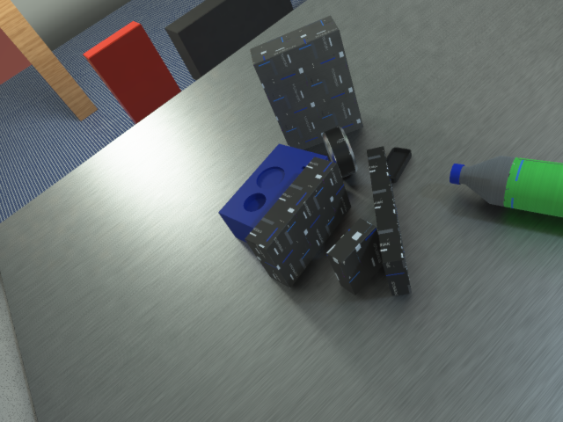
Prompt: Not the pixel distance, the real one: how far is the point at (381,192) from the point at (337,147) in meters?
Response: 0.14 metres

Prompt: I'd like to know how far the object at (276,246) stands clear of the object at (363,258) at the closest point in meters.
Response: 0.07 metres

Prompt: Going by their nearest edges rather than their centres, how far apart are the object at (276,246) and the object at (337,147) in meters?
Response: 0.03 metres

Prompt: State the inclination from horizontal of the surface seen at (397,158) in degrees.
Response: 1°

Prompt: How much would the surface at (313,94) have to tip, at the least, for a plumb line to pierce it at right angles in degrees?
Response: 90°

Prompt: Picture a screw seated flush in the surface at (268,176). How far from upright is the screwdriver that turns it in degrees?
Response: 1°

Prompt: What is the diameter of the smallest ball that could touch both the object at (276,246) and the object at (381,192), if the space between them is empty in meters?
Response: 0.04 metres

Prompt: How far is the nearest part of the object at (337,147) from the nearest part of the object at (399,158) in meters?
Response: 0.03 metres

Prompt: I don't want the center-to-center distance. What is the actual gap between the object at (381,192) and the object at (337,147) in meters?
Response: 0.03 metres

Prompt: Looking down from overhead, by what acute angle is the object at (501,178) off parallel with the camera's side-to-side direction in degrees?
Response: 32°

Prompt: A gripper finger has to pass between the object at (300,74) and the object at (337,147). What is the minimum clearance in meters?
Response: 0.05 metres

